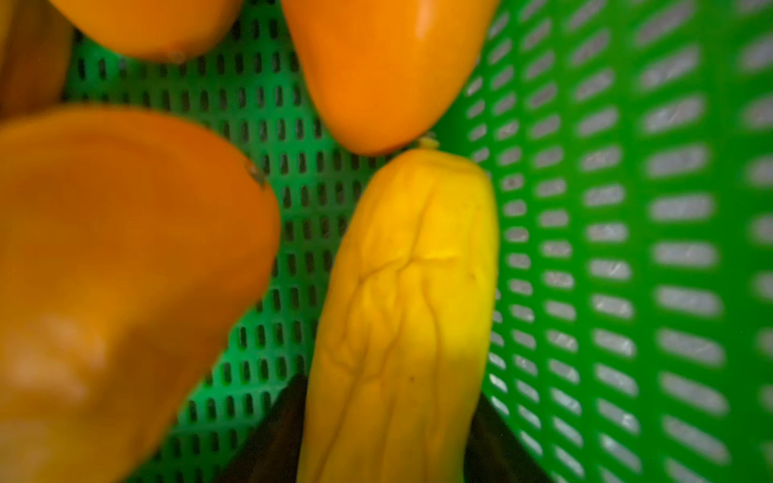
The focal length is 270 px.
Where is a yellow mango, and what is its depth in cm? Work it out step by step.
Position in the image: (402, 313)
Edge pixels: (323, 309), (489, 337)
Size in pixels = sqrt((489 - 323)**2 + (337 - 309)**2) = 168 px
Real size ~ 4.8 cm
Distance from the camera = focal length * real size / size in pixels = 270 * 4.8 / 168 = 7.7 cm
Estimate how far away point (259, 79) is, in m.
0.122
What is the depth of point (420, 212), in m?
0.075
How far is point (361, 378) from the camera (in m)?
0.071
